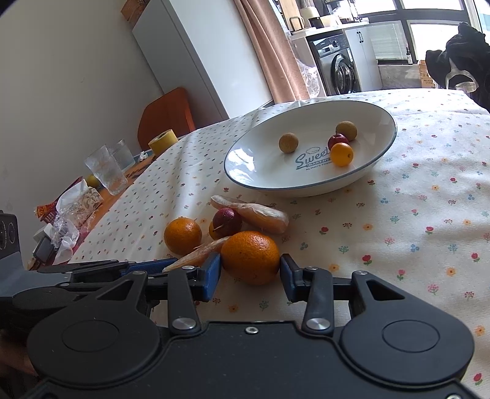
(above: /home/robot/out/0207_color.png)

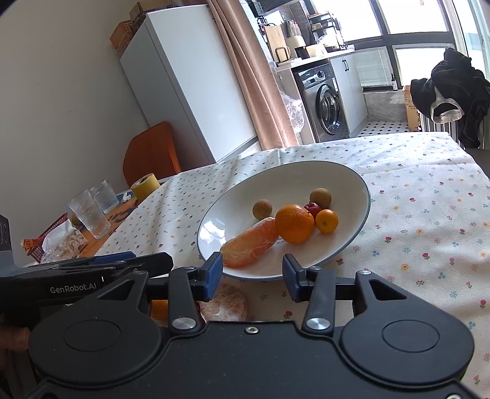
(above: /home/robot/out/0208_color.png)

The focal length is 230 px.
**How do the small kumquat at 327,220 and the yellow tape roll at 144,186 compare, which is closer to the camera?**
The small kumquat.

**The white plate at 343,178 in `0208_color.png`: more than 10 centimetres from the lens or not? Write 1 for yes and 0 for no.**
1

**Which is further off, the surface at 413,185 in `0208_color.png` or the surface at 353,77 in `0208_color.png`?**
The surface at 353,77 in `0208_color.png`.

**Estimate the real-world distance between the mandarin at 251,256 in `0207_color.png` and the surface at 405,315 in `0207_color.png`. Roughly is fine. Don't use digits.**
Nine centimetres.

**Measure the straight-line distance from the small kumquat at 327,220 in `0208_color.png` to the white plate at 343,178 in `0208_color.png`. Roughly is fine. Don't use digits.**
Seven centimetres.

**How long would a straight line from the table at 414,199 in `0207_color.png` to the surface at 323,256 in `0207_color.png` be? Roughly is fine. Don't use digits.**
Ten centimetres.

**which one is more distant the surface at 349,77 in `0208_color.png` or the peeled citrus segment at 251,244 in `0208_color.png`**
The surface at 349,77 in `0208_color.png`.

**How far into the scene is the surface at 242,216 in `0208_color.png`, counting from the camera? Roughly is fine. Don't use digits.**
Thirty-two centimetres.

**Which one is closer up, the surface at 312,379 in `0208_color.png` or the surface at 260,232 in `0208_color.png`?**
The surface at 312,379 in `0208_color.png`.

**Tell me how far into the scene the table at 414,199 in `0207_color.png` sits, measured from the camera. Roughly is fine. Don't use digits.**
Sixteen centimetres.

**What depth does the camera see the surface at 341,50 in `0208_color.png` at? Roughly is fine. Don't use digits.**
One hundred ninety-six centimetres.

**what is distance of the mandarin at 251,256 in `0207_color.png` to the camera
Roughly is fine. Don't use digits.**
Thirteen centimetres.

